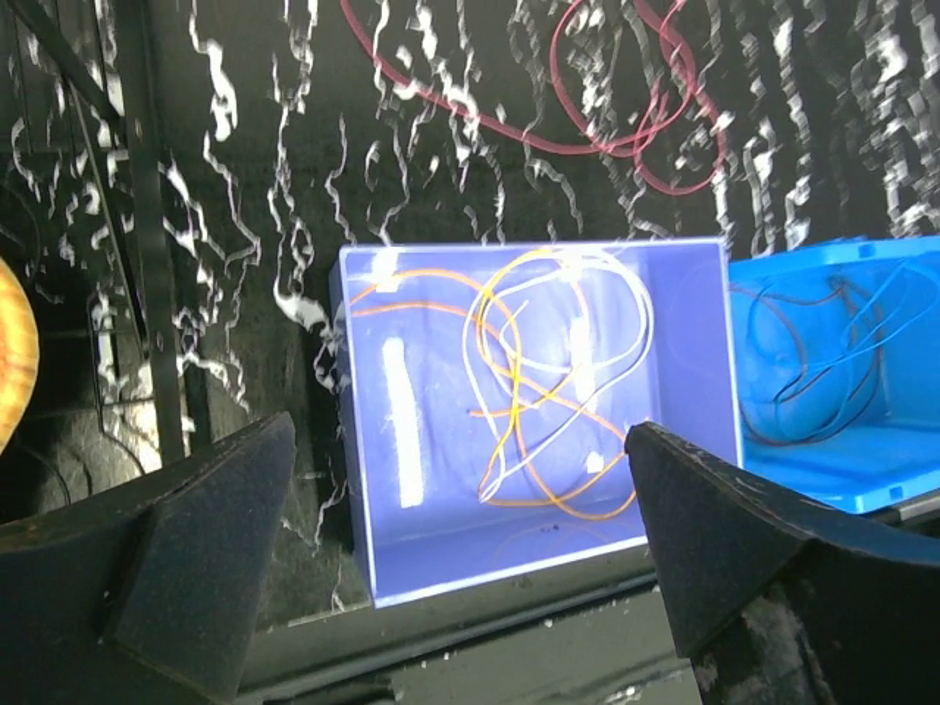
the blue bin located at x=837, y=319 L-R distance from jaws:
Right: 29.9 centimeters
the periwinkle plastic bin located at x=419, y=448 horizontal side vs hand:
Left
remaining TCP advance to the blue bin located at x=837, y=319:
24.4 centimeters
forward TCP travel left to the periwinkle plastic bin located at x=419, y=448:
9.9 centimeters
